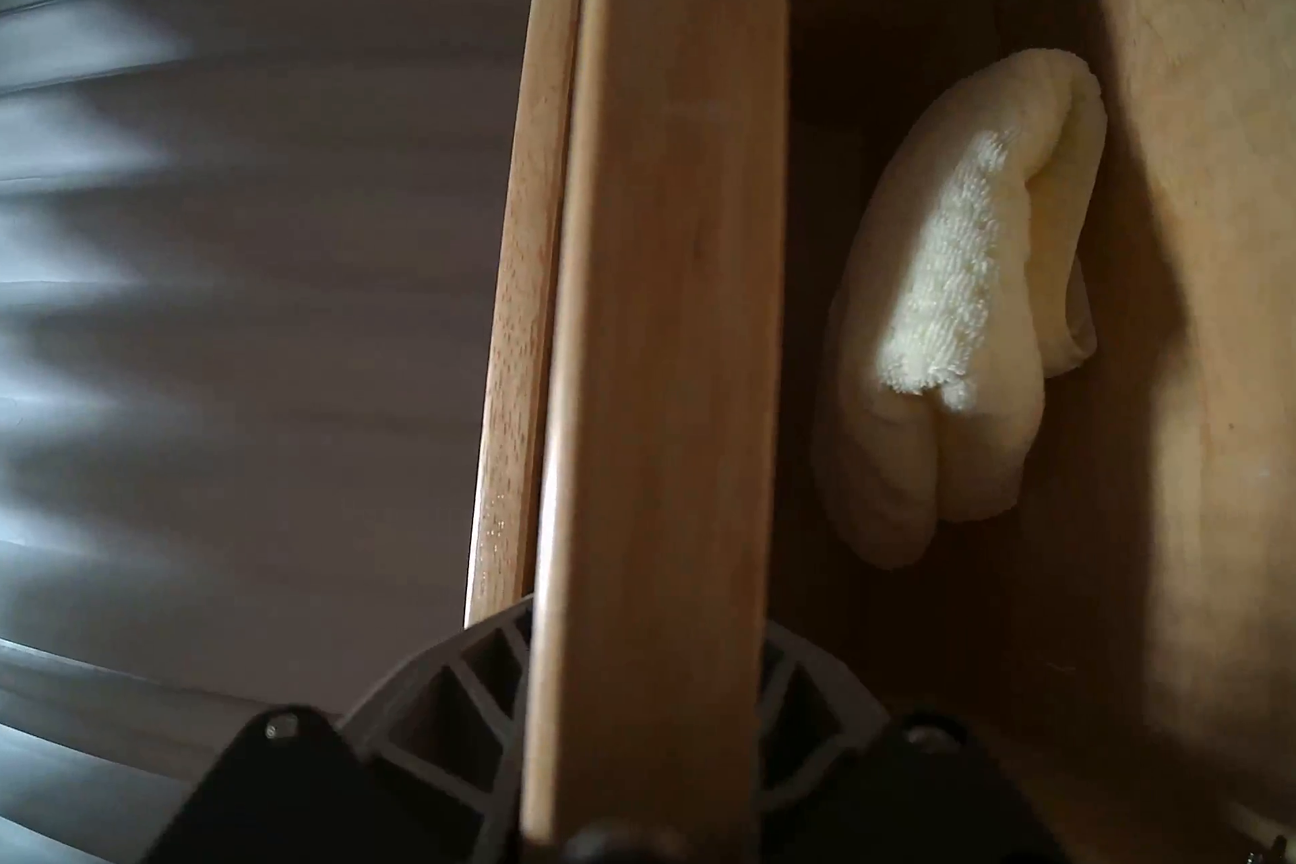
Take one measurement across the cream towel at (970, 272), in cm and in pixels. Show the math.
Physical size ≈ 18.2 cm
Endpoints: (936, 520), (999, 62)
Apparent size = √((999 − 936)² + (520 − 62)²) = 462 px
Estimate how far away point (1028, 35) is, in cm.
26.5
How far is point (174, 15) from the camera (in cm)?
109.5
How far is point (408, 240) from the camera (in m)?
1.054
